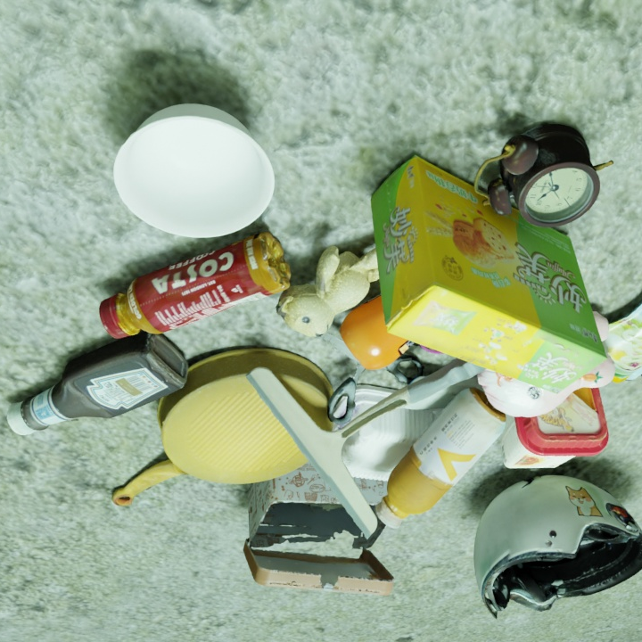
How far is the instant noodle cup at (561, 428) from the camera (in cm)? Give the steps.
Edge pixels: (502, 448), (605, 417)
Real size across the line of sight ≈ 13.2 cm
Apparent size = √((605 − 502)² + (448 − 417)²) = 108 px
Focal length ≈ 820 px
Distance = focal length × real size ÷ apparent size = 820 × 13.2 ÷ 108 = 100.2 cm
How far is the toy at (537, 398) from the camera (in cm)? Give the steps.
Edge pixels: (482, 391), (608, 324)
Real size across the line of sight ≈ 15.9 cm
Apparent size = √((608 − 482)² + (391 − 324)²) = 143 px
Distance = focal length × real size ÷ apparent size = 820 × 15.9 ÷ 143 = 91.2 cm
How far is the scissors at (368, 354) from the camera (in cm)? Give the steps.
Edge pixels: (329, 419), (421, 361)
Real size across the line of sight ≈ 11.9 cm
Apparent size = √((421 − 329)² + (419 − 361)²) = 109 px
Distance = focal length × real size ÷ apparent size = 820 × 11.9 ÷ 109 = 89.5 cm
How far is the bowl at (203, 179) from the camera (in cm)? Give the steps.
Edge pixels: (113, 172), (274, 173)
Real size across the line of sight ≈ 12.8 cm
Apparent size = √((274 − 113)² + (173 − 172)²) = 161 px
Distance = focal length × real size ÷ apparent size = 820 × 12.8 ÷ 161 = 65.2 cm
